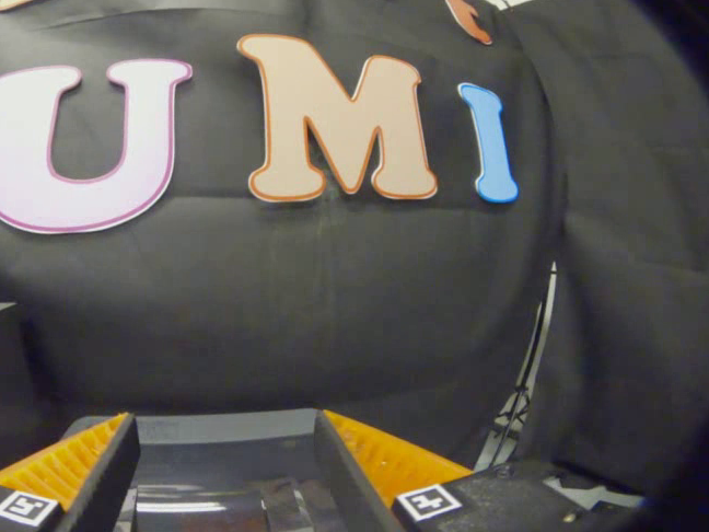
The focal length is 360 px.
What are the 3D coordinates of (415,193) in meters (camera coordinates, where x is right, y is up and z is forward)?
(0.069, 0.087, 0.376)

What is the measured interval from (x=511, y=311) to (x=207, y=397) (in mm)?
393

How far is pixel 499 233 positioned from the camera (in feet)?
1.416

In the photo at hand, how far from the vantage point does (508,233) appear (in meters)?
0.437

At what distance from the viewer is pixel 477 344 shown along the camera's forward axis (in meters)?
0.438

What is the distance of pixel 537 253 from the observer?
1.501 ft

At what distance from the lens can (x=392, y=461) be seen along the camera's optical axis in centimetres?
10.5

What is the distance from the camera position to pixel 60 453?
7.3cm

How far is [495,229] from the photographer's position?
1.406ft

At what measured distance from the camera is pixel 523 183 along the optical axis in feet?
1.476

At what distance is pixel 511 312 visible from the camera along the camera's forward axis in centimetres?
45.4

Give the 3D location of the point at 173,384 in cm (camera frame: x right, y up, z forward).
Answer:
(-16.3, -13.1, 28.8)

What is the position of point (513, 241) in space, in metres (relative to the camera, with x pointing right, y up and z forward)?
(0.215, 0.037, 0.441)
